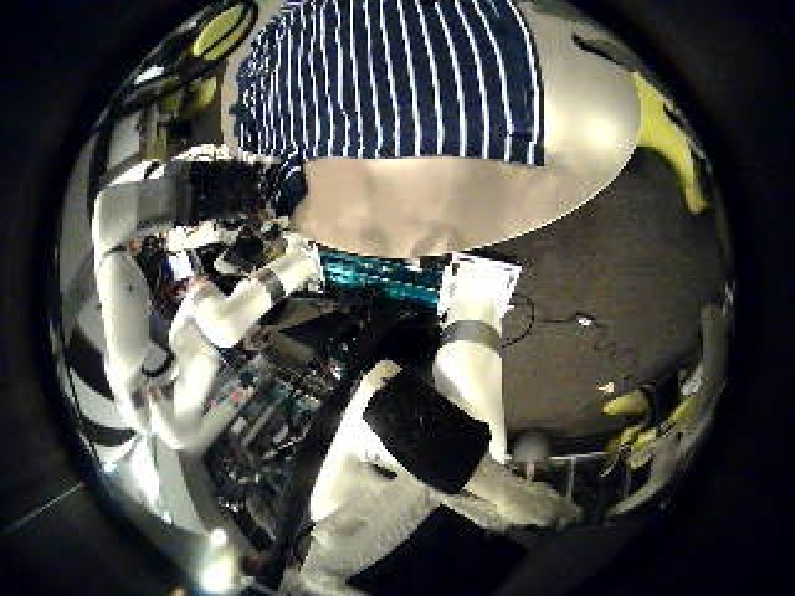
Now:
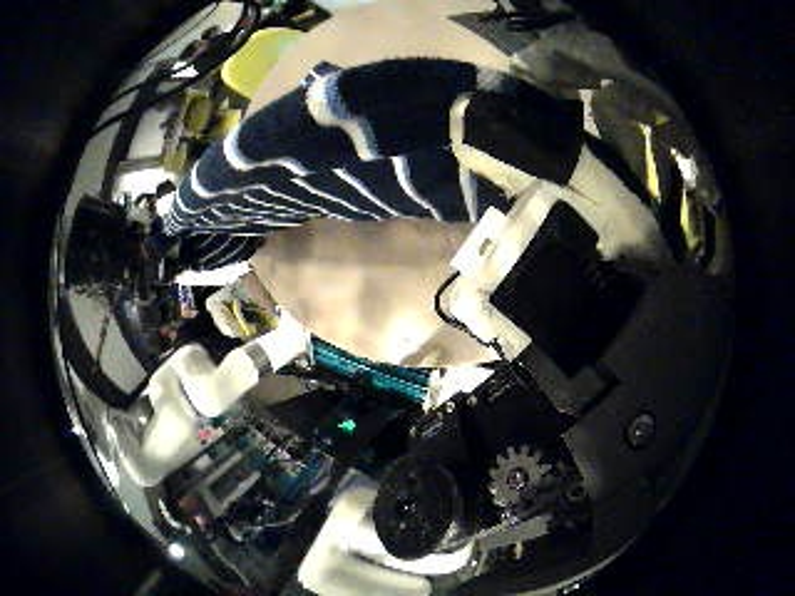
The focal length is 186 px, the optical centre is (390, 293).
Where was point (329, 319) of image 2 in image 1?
[335, 223]
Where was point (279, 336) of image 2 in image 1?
[288, 258]
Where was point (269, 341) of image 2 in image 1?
[279, 264]
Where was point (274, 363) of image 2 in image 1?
[286, 286]
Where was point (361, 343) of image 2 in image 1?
[370, 241]
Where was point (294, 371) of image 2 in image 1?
[307, 294]
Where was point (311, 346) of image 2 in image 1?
[321, 267]
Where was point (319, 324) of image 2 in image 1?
[326, 232]
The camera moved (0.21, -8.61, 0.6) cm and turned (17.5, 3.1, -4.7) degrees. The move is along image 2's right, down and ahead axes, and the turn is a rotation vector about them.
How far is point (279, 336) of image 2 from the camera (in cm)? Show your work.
Same point in image 1: (288, 258)
Lens distortion: too large to triangulate
Estimated depth ≈ 43.0 cm
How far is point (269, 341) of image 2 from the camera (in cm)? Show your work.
Same point in image 1: (279, 264)
Lens distortion: too large to triangulate
Estimated depth ≈ 40.2 cm
